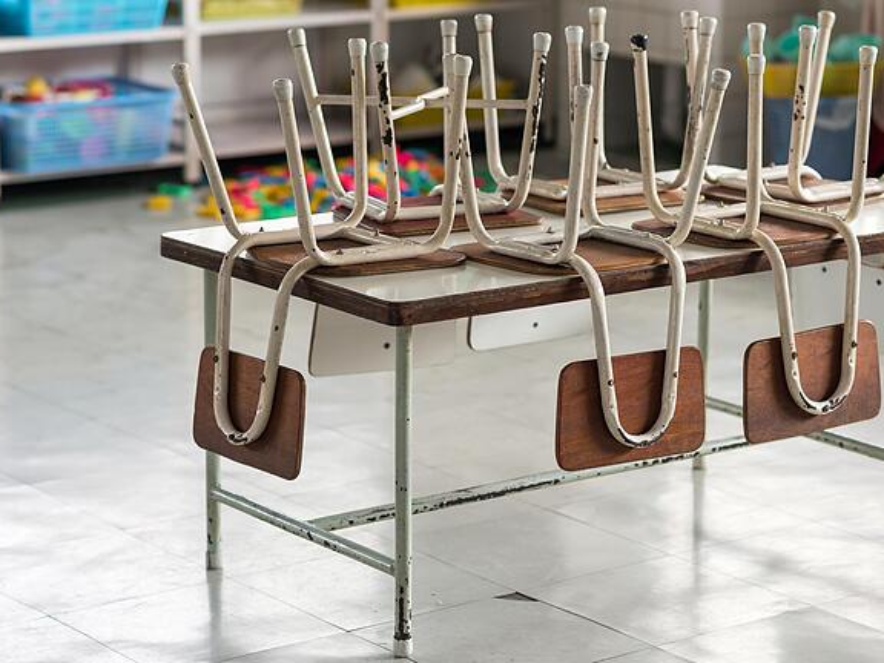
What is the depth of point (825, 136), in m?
7.07
